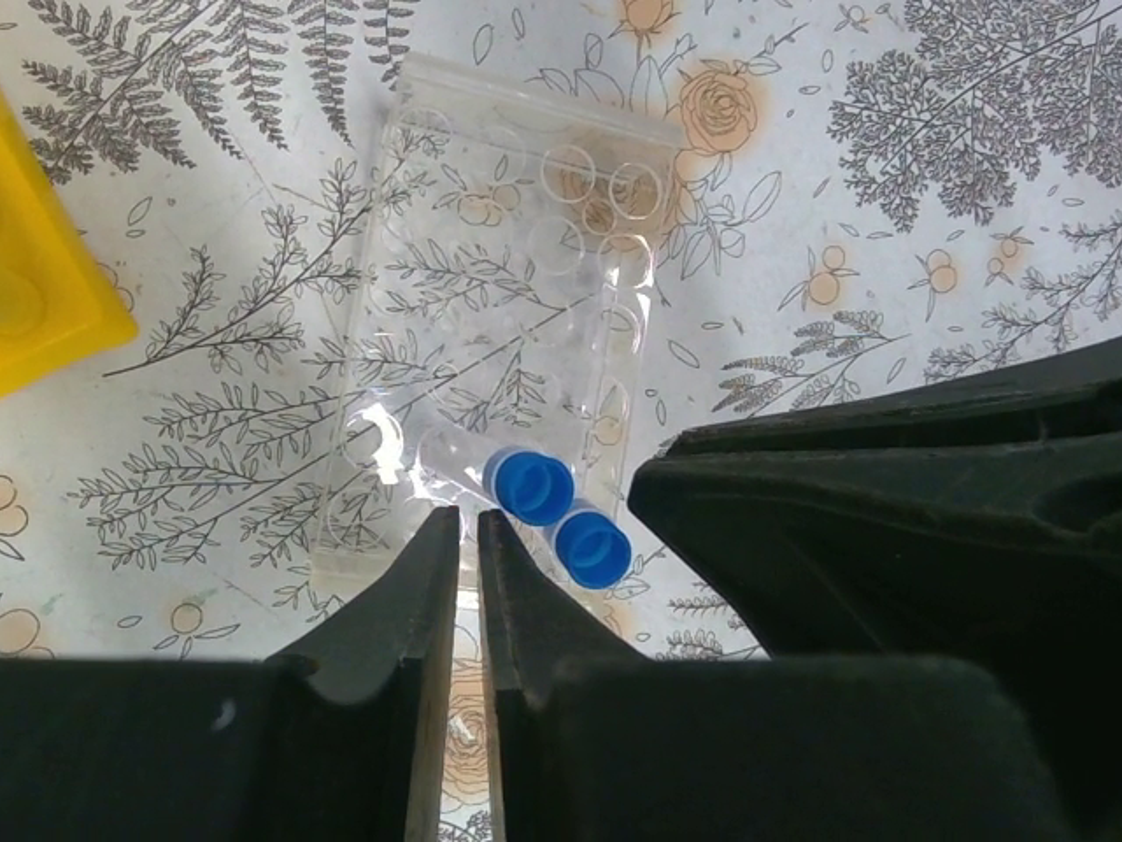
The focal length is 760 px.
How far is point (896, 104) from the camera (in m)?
0.25
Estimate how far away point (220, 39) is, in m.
0.21
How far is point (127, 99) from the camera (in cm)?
20.0
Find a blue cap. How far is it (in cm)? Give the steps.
Location: (593, 548)
Edges: (566, 520), (618, 579)
Span in pixels = √((618 − 566)² + (579 − 520)²) = 79 px
Physical span ≈ 1.4 cm
Depth = focal length × physical span ÷ span in pixels = 760 × 1.4 ÷ 79 = 13.5 cm
